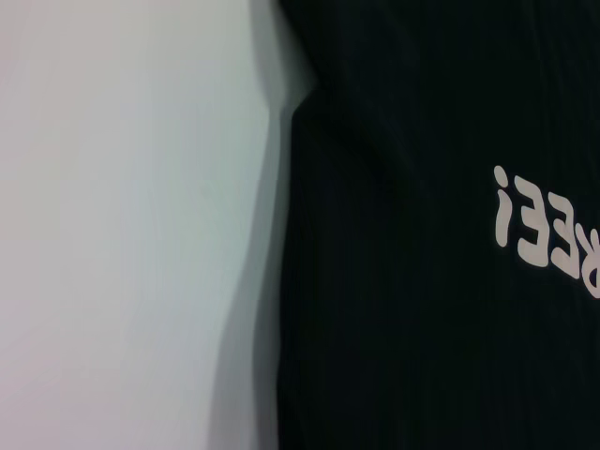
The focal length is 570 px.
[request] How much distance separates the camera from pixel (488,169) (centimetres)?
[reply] 32 cm
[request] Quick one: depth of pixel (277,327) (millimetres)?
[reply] 204 mm
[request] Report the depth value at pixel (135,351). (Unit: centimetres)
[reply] 17 cm
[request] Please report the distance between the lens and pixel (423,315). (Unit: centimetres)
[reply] 25 cm
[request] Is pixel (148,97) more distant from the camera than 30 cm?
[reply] no
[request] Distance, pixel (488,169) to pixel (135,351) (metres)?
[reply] 0.23 m
